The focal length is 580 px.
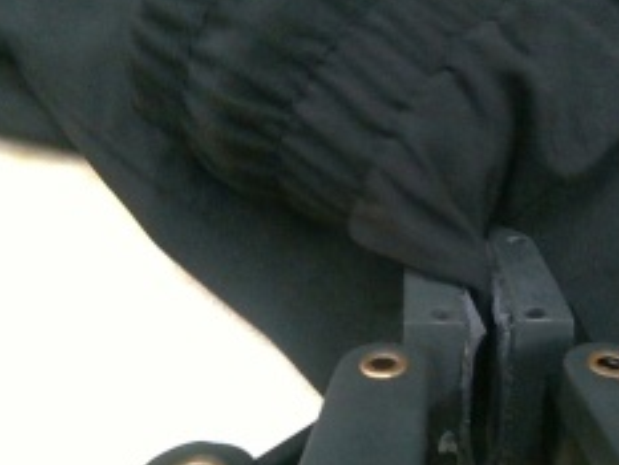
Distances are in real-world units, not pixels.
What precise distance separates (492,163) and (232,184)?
52 mm

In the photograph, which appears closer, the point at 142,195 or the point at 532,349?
the point at 532,349

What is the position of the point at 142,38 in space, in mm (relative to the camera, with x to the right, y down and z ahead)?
(-28, -34, 107)

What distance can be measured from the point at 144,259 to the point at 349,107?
0.07m

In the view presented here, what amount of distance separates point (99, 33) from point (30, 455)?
3.54 inches

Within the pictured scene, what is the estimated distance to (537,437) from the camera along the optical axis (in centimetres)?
7.5

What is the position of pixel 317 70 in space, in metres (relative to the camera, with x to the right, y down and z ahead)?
(0.002, -0.026, 0.094)

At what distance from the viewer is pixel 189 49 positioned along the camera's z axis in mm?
103

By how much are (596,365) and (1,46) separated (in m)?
0.14

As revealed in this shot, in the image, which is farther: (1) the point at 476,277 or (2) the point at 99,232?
(2) the point at 99,232

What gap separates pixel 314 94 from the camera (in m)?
0.10

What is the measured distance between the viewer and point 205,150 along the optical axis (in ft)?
0.36

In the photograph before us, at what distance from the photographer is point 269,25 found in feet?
0.31

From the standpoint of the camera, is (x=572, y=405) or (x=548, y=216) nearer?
(x=572, y=405)

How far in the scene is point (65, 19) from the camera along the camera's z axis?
139 mm

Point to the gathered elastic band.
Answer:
(285,89)

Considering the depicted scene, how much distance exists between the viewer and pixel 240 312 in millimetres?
126

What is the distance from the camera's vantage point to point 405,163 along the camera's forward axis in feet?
0.30
